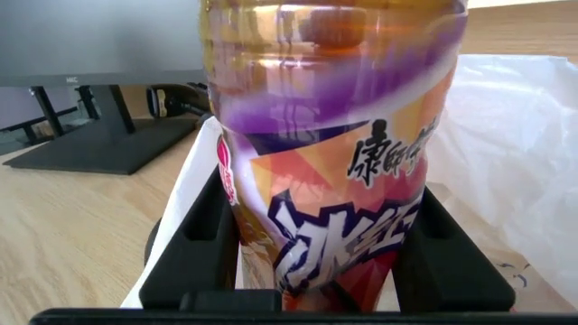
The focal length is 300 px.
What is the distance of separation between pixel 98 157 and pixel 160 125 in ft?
0.394

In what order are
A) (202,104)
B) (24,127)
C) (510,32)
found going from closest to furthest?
(510,32) < (202,104) < (24,127)

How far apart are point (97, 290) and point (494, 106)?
0.300 meters

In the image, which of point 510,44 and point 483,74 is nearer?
point 483,74

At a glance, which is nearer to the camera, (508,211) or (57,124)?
(508,211)

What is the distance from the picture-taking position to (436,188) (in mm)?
224

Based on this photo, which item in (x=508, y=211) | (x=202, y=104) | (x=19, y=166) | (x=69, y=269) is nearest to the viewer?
(x=508, y=211)

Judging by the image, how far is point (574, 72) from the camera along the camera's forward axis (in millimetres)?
143

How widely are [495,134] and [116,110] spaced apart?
51.0 centimetres

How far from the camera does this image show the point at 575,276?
16.4 cm

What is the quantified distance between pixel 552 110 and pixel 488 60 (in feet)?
0.135

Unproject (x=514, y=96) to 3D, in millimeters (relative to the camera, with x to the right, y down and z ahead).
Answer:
(124, -36, 159)

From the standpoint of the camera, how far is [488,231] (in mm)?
201

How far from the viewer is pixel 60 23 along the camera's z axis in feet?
1.487

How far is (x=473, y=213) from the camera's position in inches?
8.12

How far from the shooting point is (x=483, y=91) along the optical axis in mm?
165

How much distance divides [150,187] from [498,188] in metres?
0.345

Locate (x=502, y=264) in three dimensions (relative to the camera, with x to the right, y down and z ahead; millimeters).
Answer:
(140, 67, 189)

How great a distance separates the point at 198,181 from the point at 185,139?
0.358m

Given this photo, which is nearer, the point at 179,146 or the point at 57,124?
the point at 179,146

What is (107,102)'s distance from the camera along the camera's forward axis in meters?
0.474

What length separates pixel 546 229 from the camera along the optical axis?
0.167 m

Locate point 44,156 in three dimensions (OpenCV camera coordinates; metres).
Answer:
(-0.377, -0.009, 0.454)
